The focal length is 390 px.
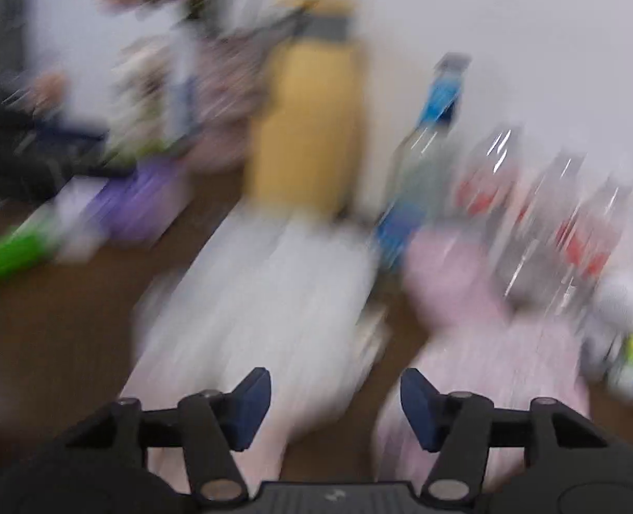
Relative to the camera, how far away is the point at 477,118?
17.00 inches

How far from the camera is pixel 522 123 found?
397 mm

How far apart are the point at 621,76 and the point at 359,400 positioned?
445 mm

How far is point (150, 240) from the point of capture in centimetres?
46.5

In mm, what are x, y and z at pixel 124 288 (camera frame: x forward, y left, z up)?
(394, 214, -31)

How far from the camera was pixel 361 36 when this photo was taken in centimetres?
48.6

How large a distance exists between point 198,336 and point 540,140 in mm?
419

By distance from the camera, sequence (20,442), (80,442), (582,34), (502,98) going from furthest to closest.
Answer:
(502,98) > (582,34) > (20,442) > (80,442)

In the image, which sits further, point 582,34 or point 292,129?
point 292,129

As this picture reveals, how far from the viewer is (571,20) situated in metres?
0.304

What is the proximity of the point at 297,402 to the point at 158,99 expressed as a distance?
1.830ft

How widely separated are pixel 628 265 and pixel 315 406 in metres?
0.398

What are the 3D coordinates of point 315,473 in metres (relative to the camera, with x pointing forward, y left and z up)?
(0.262, 0.002, -0.164)

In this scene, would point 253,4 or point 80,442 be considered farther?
point 253,4

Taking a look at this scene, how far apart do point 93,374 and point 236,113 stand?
1.556 feet

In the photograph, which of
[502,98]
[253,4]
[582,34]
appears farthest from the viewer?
[253,4]

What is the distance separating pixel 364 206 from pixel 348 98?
0.187 meters

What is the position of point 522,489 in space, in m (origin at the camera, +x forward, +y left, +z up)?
(0.047, -0.033, -0.036)

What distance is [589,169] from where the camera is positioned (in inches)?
14.16

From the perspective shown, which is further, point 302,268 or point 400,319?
point 400,319

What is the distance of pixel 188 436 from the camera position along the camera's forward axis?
73 mm

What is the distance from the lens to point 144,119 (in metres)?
0.581

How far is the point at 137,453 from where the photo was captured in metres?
0.062
